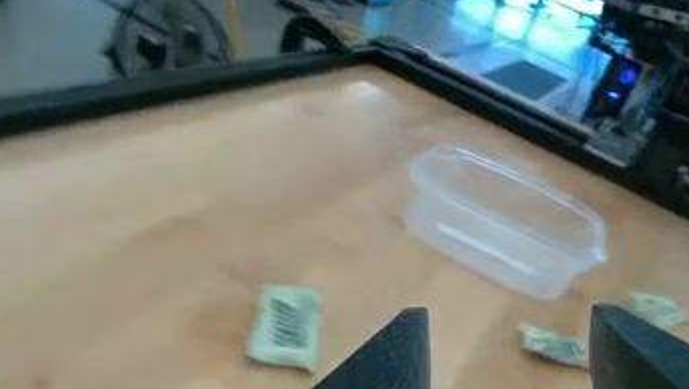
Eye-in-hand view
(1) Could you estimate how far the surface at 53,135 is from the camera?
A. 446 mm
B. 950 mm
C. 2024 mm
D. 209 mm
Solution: A
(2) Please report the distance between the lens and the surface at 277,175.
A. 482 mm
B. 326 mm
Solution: A
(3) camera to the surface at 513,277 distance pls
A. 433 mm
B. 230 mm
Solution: A
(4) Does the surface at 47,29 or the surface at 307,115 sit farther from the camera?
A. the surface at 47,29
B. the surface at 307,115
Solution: A
